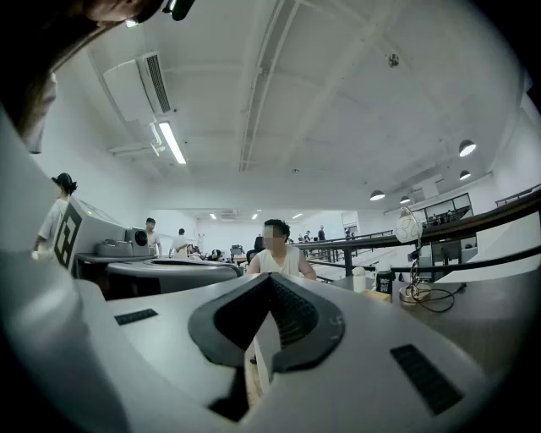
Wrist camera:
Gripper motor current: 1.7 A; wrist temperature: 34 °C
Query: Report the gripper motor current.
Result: 1.7 A
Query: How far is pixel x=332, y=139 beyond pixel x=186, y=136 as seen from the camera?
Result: Approximately 0.49 meters.
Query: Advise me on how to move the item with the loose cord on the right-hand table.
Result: Gather the cord first, then lift gently.
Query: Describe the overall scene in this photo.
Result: A wide fisheye view shows a bright, white-walled indoor workspace with ceiling lights and several people. Someone in a light sleeveless top sits near the center, behind a pale surface with a dark, angular gripper-like shape. Tables, equipment and dark railings fill the sides and background.
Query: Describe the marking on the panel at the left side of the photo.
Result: A black-and-white blocky square pattern
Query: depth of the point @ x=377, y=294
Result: The camera is 0.34 meters from the point @ x=377, y=294.
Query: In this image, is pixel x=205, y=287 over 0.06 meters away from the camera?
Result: Yes
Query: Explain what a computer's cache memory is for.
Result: It keeps frequently used data close to the processor so it can be accessed faster.
